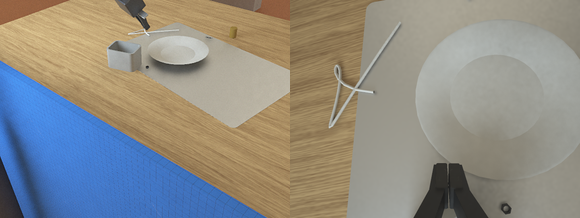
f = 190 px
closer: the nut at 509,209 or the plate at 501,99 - The nut.
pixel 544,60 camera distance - 0.242 m.
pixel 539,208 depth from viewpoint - 0.211 m.
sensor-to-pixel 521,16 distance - 0.275 m.
